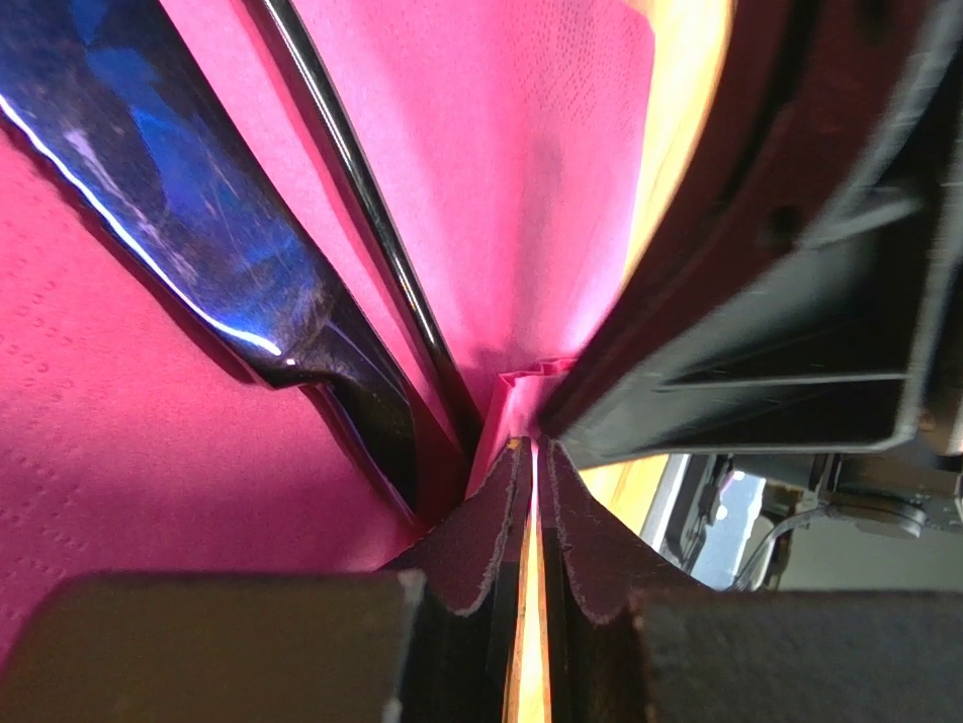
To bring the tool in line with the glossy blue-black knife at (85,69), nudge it left.
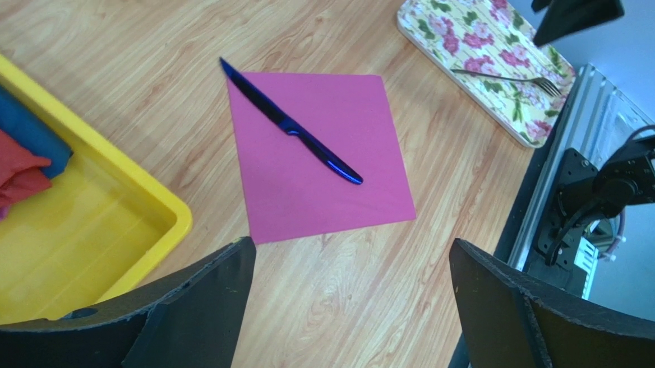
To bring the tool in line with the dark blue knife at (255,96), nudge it left.
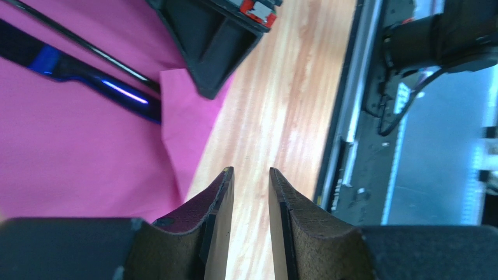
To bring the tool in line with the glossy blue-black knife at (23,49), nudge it left.
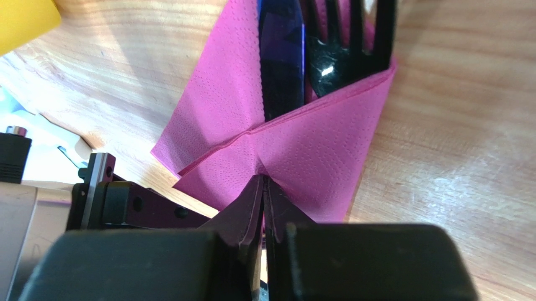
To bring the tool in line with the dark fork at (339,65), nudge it right.
